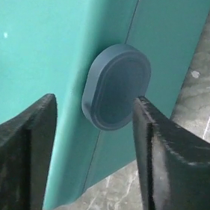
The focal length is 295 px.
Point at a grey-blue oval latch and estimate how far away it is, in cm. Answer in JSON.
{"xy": [116, 87], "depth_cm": 15.6}
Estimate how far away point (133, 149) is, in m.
0.235
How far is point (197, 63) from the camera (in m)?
0.275
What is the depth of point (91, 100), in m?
0.152
